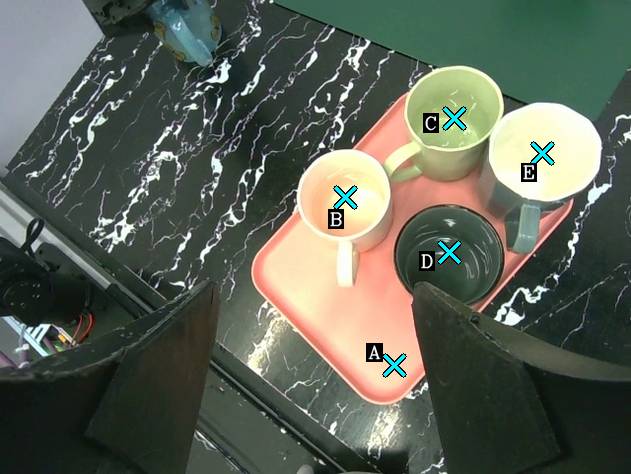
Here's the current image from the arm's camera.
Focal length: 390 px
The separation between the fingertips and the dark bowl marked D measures 276 mm.
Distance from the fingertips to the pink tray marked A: 280 mm.
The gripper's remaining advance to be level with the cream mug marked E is 168 mm.
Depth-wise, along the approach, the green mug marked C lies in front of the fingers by 283 mm.
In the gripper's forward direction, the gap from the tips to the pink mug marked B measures 245 mm.
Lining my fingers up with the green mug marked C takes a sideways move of 147 mm to the right.
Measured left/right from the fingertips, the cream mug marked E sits 180 mm to the right.
